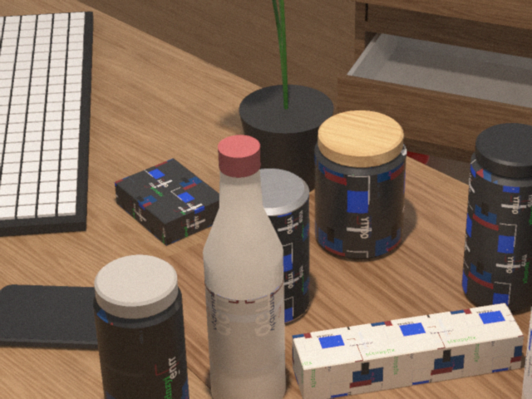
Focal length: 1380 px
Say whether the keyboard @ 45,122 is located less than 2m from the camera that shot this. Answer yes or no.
yes

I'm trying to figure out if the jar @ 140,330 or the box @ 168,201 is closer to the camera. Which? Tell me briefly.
Out of the jar @ 140,330 and the box @ 168,201, closest to the camera is the jar.

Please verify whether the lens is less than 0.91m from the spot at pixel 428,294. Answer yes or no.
no

